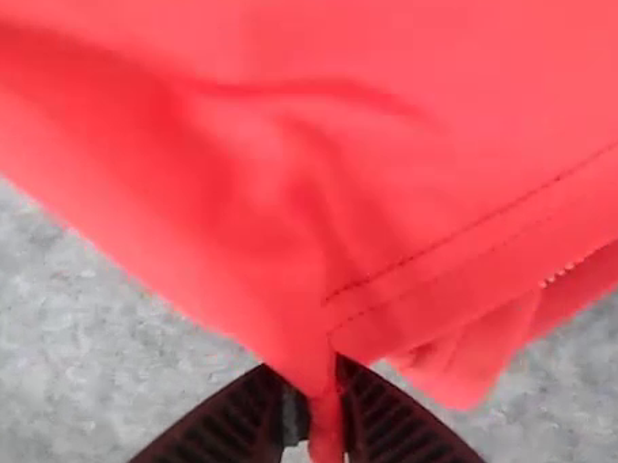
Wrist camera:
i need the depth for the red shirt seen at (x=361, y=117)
12.6 centimeters

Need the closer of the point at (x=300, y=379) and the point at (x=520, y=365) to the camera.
the point at (x=300, y=379)

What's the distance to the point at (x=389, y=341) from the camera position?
13.5 centimeters

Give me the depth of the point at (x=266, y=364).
12.8 centimeters

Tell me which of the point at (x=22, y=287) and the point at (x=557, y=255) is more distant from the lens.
the point at (x=22, y=287)

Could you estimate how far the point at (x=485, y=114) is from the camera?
12.3 centimeters

